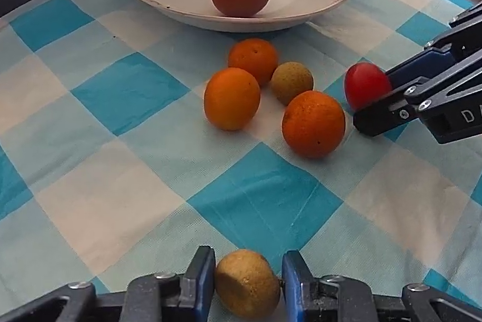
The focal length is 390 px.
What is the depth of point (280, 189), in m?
0.198
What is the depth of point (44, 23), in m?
0.267
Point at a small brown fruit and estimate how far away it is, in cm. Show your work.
Position in the image: (246, 290)
Opposite edges: (227, 254), (265, 316)
Apparent size = sqrt((265 - 227)^2 + (316 - 254)^2) = 73 px
Real size: about 2.8 cm
Depth = focal length * real size / apparent size = 390 * 2.8 / 73 = 15.0 cm
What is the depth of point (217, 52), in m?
0.259
